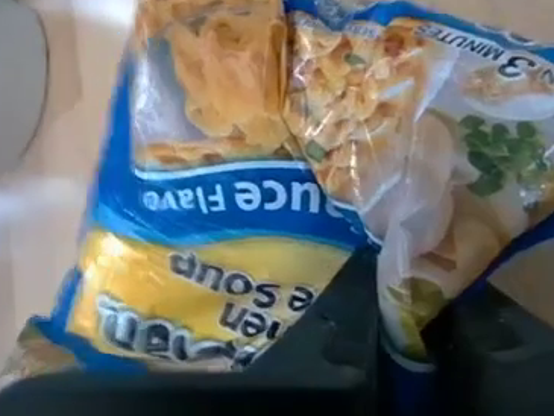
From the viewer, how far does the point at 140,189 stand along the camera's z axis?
0.389 ft

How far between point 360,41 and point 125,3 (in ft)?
0.555

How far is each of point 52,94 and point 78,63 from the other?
30 mm

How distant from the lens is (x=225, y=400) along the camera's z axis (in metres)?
0.036

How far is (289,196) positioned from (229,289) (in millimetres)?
24

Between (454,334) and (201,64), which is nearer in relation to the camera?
(454,334)

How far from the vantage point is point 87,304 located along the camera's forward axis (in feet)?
0.404

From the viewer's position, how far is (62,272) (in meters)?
0.258

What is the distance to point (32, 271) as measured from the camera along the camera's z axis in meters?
0.282

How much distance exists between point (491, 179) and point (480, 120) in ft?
0.034

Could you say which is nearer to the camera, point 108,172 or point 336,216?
point 336,216

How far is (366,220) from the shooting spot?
8.7 centimetres

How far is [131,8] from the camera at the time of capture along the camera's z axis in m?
0.224

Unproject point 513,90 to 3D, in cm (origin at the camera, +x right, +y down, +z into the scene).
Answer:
(4.0, -2.0, 7.8)

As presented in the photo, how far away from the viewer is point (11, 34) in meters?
0.269

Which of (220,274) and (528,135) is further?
(220,274)

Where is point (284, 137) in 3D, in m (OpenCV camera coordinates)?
(0.002, -0.015, 0.104)

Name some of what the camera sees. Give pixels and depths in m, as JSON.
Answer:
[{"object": "yellow-and-blue noodle packet", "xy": [357, 144], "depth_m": 0.089}]
